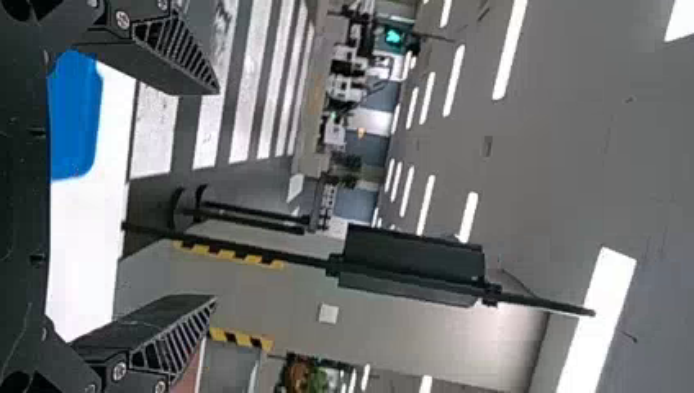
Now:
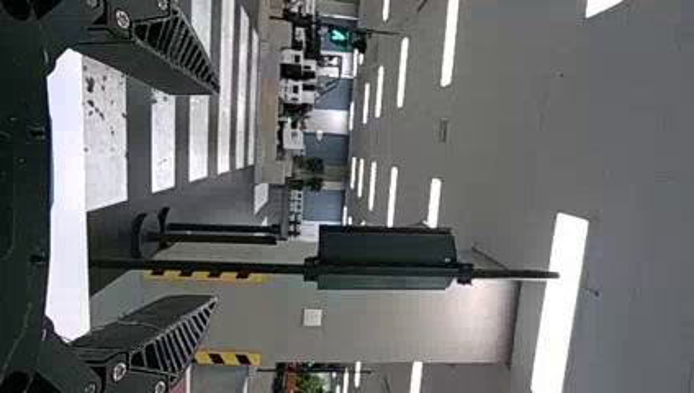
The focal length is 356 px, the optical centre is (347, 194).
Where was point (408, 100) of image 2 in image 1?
[456, 110]
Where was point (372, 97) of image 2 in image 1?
[419, 102]
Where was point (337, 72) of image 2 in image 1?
[387, 74]
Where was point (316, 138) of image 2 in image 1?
[357, 136]
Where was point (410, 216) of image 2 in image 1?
[441, 227]
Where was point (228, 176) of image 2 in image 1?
[266, 162]
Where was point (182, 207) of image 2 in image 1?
[219, 186]
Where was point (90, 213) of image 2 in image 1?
[134, 181]
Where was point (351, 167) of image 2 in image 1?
[388, 170]
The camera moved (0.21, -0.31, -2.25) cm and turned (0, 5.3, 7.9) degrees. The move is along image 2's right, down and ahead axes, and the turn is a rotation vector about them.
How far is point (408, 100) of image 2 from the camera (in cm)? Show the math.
Same point in image 1: (456, 110)
Lens distortion: small
With the camera's turn undone = (456, 110) rotated by (0, -5.3, -7.9) degrees = (409, 100)
Parallax in x = 409 - 408 = 1 px, too small to triangulate
Depth by eye ≈ 577.8 cm
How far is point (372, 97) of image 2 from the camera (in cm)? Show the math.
Same point in image 1: (419, 102)
Lens distortion: small
With the camera's turn undone = (419, 102) rotated by (0, -5.3, -7.9) degrees = (372, 96)
Parallax in y = 96 - 97 = -1 px, too small to triangulate
Depth by eye ≈ 868.9 cm
